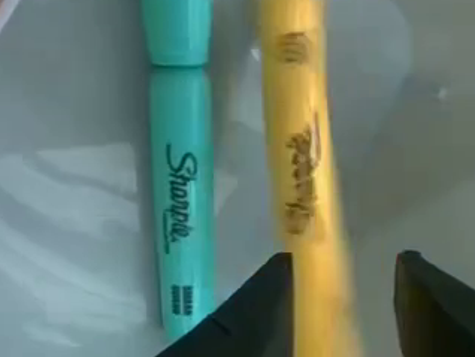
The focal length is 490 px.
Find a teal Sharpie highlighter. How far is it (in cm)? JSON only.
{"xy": [175, 139], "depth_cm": 13.7}
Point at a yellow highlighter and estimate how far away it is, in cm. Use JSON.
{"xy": [302, 175], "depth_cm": 13.2}
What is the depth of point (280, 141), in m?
0.13
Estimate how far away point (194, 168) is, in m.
0.14
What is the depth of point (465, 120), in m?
0.17
